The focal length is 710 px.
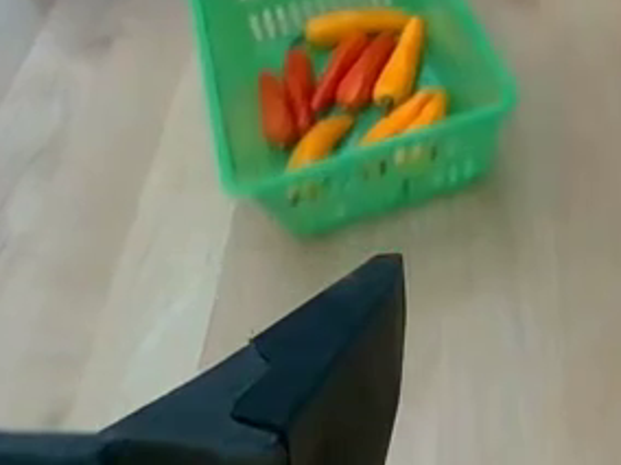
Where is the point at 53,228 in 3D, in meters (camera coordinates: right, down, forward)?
(-0.112, -0.003, 0.351)

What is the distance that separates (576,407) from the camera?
243mm

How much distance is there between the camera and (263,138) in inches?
13.12

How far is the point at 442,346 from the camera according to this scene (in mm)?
270

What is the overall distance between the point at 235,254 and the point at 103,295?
0.183ft

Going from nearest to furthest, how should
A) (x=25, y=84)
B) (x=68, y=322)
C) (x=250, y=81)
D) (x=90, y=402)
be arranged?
(x=90, y=402)
(x=68, y=322)
(x=250, y=81)
(x=25, y=84)

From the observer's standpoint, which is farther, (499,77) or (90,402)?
(90,402)

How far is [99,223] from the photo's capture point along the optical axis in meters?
0.346

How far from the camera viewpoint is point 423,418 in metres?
0.258

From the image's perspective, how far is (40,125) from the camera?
1.284ft

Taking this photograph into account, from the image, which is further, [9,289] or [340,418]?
[9,289]

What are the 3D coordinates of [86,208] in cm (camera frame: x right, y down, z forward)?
(-9.9, -1.2, 35.3)

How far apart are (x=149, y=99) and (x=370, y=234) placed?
0.493 feet

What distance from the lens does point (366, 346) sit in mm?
84

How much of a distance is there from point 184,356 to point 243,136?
9.3cm

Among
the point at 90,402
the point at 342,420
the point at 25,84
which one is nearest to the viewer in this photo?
the point at 342,420

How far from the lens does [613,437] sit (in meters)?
0.234

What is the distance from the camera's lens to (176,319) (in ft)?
1.008

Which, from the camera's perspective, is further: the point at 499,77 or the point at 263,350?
the point at 499,77

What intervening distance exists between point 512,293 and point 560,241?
31 mm

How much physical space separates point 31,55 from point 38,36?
16 mm

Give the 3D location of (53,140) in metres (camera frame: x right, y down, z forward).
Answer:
(-0.123, -0.047, 0.383)

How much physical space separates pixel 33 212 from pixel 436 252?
0.619 ft
